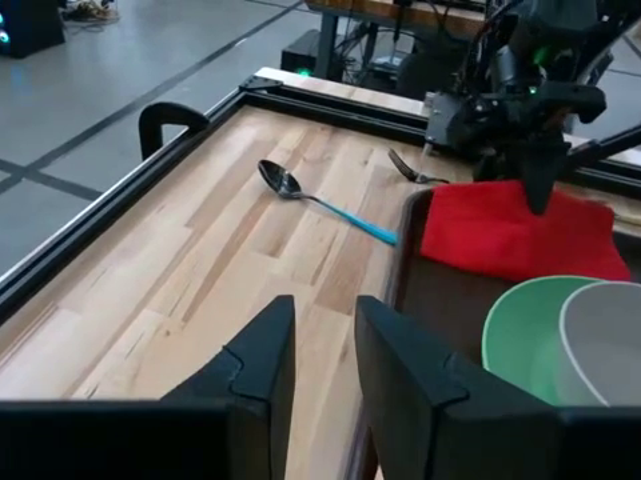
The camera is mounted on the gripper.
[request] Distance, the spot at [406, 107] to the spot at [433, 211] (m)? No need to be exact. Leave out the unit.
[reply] 0.3
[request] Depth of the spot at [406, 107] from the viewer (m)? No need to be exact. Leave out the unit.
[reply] 0.8
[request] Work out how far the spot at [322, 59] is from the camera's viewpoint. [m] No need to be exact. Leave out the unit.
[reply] 1.7
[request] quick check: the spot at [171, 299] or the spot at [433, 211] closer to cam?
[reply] spot at [171, 299]
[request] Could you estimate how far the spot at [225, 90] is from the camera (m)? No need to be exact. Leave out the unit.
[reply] 3.0
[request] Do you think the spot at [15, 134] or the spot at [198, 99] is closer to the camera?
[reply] spot at [15, 134]
